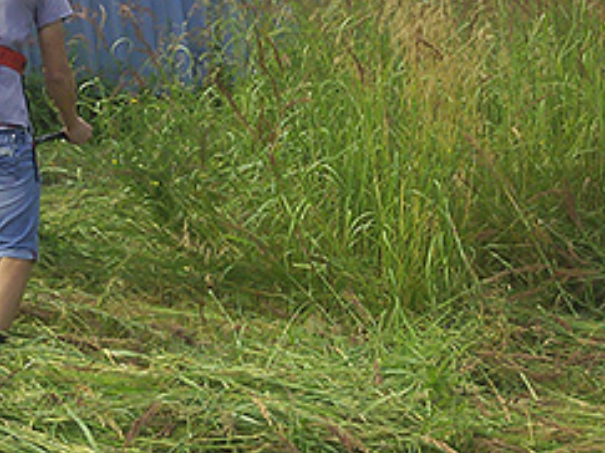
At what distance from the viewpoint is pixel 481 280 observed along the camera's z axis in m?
5.02

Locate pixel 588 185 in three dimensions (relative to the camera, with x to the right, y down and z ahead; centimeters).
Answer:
(105, -15, 531)

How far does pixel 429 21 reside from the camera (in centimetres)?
513

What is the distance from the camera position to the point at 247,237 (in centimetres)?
509

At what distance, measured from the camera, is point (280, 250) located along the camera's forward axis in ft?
16.6

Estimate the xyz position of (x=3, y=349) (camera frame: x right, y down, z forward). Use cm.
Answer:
(-94, 39, 438)

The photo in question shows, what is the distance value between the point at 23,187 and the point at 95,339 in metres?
0.58

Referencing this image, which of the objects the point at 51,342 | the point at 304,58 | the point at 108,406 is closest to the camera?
the point at 108,406

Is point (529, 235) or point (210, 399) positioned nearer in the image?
point (210, 399)

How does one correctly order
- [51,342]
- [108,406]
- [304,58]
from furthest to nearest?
[304,58]
[51,342]
[108,406]

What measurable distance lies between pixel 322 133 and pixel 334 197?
0.27m

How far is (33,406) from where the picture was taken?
12.2 ft

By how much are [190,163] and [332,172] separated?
0.76 meters

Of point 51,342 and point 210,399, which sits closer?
point 210,399

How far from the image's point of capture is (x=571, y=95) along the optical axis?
529cm

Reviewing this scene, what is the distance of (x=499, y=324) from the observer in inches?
184

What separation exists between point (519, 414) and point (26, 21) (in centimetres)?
205

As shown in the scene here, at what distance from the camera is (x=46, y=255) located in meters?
5.65

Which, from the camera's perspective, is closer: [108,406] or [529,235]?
[108,406]

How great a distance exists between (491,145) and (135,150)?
141 centimetres

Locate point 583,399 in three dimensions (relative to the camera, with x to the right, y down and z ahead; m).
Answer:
(0.84, 0.52, 4.33)

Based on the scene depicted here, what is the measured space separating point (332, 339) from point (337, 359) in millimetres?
257

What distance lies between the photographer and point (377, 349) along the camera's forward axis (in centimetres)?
438
